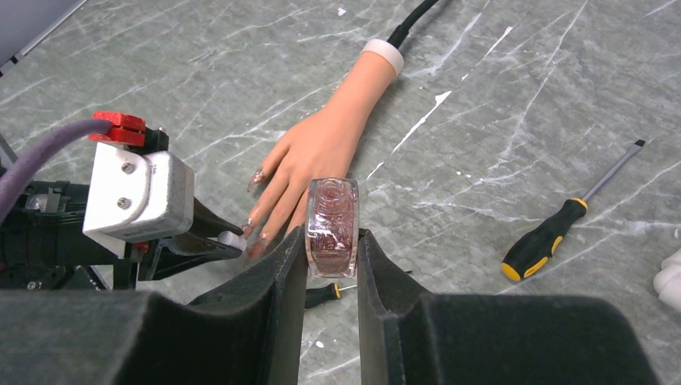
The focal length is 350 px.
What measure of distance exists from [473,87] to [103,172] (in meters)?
0.364

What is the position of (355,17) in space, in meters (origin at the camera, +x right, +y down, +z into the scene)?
(0.011, -0.222, 0.444)

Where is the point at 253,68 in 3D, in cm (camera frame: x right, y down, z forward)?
(-12.0, -15.7, 44.5)

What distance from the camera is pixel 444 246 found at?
354mm

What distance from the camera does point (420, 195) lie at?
0.372m

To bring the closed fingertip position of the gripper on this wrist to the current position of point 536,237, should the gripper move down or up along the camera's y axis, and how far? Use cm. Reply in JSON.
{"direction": "down", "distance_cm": 2.5}

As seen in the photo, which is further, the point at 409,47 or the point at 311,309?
the point at 409,47

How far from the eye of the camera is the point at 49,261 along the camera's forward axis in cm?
22.6

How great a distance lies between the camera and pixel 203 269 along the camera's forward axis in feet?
1.258

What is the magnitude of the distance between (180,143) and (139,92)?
0.343 ft

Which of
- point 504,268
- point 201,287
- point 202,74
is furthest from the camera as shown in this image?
point 202,74

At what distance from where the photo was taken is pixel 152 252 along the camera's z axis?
23.4 centimetres

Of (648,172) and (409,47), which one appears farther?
(409,47)

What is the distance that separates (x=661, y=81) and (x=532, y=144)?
0.505 ft

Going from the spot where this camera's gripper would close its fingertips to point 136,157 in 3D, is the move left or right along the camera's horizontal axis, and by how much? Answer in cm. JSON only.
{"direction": "left", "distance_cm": 10.2}

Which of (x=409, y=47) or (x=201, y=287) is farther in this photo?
(x=409, y=47)

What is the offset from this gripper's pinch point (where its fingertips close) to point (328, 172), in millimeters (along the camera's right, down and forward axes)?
(-13, -38, 215)

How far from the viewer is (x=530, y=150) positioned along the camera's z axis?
1.208ft

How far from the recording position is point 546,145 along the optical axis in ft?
1.205

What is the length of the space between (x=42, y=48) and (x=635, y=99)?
0.777 m

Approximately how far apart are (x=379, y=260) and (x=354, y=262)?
30 mm

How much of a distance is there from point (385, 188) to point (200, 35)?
33.2 centimetres

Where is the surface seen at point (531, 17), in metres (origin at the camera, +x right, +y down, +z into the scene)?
(0.219, -0.206, 0.410)

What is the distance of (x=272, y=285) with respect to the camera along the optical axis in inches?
3.35

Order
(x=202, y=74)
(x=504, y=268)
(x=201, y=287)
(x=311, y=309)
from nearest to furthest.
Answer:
(x=504, y=268) < (x=311, y=309) < (x=201, y=287) < (x=202, y=74)

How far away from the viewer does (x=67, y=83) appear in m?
0.483

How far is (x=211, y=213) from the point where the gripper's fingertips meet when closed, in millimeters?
190
